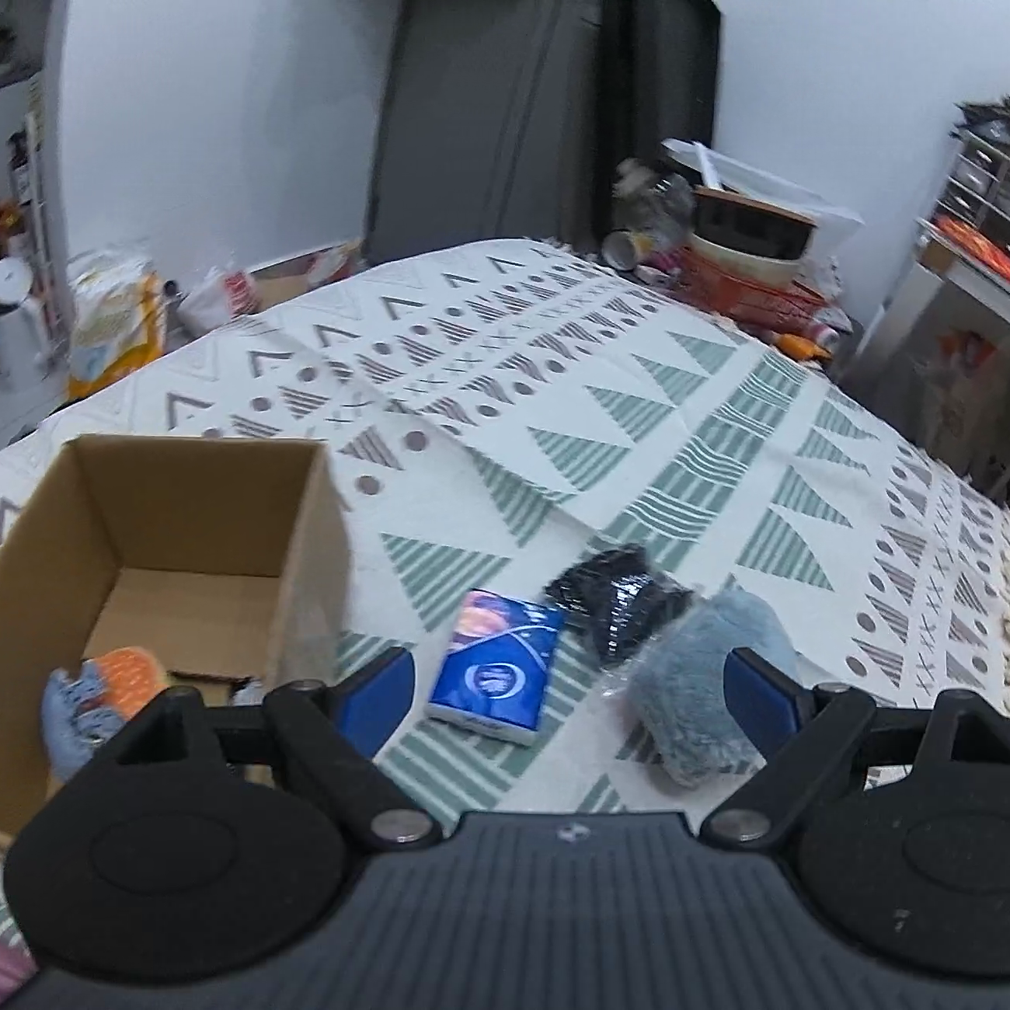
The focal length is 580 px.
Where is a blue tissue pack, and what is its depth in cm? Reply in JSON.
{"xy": [492, 674], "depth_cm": 25.5}
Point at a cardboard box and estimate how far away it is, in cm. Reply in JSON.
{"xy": [199, 552], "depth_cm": 26.6}
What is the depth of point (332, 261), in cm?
133.5
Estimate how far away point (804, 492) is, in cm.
44.2
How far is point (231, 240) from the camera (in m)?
1.13
